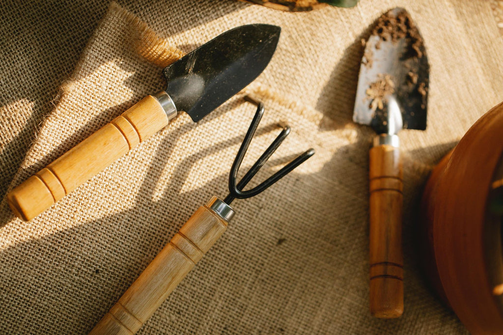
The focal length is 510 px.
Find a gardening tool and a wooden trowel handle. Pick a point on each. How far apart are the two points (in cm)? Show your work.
Gardening tool: pixel (388, 116), depth: about 34.3 cm
Wooden trowel handle: pixel (385, 232), depth: about 32.4 cm
Gap across the image: about 7.5 cm
Depth gap = 34.3 - 32.4 = 1.9 cm
Total distance = sqrt(gap across the image^2 + depth gap^2) = sqrt(7.5^2 + 1.9^2) = 7.7 cm
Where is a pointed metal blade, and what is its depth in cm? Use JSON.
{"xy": [393, 76], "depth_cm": 34.8}
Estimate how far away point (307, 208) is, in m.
0.339
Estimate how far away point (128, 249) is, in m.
0.317
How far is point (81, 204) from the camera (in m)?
0.313
